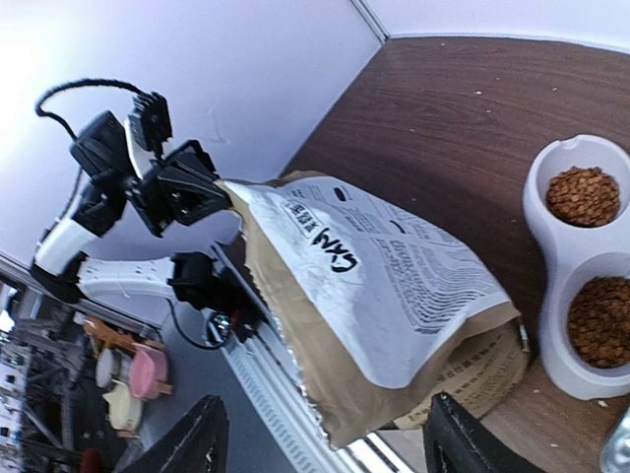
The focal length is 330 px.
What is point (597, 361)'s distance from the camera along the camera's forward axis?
23.0 cm

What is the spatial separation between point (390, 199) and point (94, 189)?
0.441 meters

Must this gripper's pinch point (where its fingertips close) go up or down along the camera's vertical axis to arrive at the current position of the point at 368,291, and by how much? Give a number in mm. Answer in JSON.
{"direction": "up", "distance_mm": 24}

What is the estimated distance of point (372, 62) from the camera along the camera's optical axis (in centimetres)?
76.8

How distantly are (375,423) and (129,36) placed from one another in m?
0.738

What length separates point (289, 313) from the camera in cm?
17.6

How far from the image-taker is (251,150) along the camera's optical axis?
76.4cm

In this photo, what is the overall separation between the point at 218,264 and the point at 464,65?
0.686 meters

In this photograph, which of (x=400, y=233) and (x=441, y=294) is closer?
(x=441, y=294)

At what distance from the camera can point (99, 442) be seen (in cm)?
227.6

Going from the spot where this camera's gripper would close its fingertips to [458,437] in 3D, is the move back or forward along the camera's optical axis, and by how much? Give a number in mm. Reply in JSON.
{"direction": "back", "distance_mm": 26}

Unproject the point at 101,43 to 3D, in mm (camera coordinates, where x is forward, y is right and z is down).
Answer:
(490, -432, -376)

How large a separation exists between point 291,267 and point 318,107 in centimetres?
69.8

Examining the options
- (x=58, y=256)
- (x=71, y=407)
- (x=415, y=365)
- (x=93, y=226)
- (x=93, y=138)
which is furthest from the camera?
(x=71, y=407)

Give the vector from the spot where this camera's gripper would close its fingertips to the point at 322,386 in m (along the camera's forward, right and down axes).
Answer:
(0.037, -0.001, 0.009)

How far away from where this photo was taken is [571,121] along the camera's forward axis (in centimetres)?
37.3

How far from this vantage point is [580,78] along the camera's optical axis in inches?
15.12

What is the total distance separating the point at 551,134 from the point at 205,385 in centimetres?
74.1

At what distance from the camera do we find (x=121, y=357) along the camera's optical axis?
77.8 cm

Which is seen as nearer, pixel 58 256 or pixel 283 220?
pixel 283 220

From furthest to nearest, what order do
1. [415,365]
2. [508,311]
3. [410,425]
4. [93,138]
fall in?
[93,138], [410,425], [508,311], [415,365]

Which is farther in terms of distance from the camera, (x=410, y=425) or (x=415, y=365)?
(x=410, y=425)

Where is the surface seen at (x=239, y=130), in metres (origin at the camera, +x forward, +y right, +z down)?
(0.731, -0.185, -0.238)

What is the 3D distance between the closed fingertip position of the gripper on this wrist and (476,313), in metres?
0.117

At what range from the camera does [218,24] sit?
60.6 cm

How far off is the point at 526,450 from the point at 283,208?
34.0cm

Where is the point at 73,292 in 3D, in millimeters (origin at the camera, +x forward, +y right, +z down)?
(486, -447, 106)
